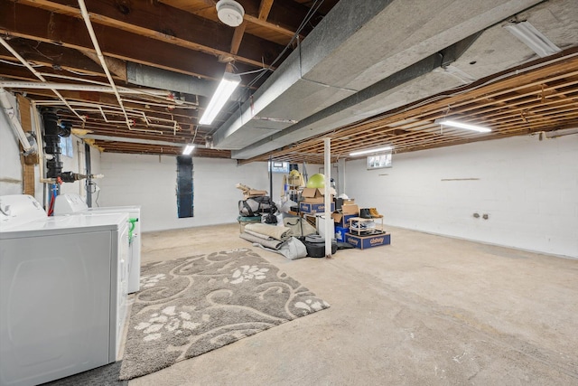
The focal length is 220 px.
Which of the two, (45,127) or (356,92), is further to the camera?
(45,127)

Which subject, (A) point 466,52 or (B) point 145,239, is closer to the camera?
(A) point 466,52

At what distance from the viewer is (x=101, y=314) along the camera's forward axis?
166 centimetres

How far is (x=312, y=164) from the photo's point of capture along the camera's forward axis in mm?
10078

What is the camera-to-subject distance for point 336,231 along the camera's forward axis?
18.0 feet

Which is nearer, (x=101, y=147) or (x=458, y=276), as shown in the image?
(x=458, y=276)

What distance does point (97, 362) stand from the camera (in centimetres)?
167

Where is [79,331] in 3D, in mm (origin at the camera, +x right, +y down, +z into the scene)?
(-1509, 993, 1604)

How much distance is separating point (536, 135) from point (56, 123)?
846cm

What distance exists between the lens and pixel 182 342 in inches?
77.4

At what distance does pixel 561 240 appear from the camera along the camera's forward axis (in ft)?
14.5

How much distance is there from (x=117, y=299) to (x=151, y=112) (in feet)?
9.19

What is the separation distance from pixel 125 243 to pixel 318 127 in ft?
9.00

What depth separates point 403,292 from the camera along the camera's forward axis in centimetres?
291

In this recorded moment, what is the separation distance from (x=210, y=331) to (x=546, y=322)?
3.36 m

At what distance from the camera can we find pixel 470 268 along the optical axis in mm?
3723

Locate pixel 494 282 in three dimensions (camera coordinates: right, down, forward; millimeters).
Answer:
(2927, 1274, 3180)

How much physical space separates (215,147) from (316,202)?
2.74 m

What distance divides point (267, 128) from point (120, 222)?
222cm

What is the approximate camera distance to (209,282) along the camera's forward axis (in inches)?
124

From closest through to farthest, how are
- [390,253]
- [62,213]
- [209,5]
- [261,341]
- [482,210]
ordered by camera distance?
[209,5]
[261,341]
[62,213]
[390,253]
[482,210]

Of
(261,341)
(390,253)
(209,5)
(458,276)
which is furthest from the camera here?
(390,253)

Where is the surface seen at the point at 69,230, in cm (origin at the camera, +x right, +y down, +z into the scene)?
(-155, 26, 158)
